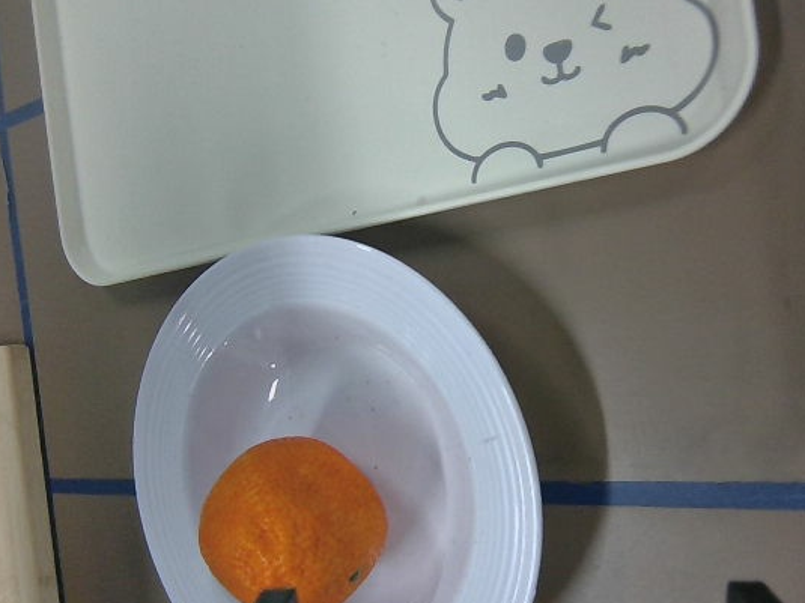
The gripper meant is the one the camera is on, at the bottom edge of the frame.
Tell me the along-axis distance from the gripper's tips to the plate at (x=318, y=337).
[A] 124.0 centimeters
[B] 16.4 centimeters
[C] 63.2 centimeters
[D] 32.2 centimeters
[B]
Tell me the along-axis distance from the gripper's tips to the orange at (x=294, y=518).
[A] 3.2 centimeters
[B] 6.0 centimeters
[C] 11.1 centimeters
[C]
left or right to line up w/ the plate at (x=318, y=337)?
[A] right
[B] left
[B]
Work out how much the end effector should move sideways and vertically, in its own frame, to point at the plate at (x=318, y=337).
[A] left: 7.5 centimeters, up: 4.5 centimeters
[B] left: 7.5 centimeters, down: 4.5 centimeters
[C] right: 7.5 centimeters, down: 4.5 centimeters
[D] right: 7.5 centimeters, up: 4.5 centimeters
[A]
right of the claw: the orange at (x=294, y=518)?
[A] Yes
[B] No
[B]
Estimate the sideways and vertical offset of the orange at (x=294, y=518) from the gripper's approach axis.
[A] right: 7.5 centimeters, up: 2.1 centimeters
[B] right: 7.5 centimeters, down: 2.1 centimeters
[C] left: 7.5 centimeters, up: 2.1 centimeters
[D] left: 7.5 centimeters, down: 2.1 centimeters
[D]
